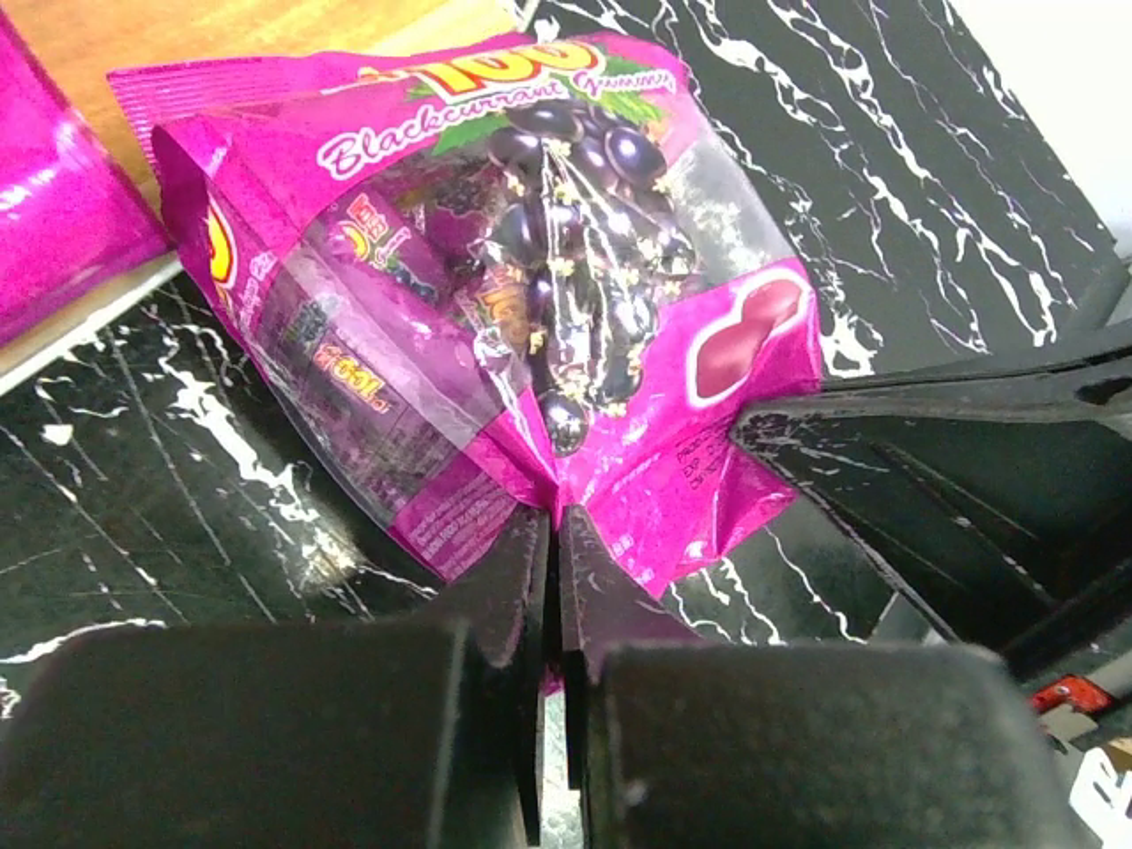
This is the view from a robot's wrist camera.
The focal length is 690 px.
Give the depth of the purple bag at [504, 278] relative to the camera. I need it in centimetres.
13.2

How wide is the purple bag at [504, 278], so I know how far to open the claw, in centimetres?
11.7

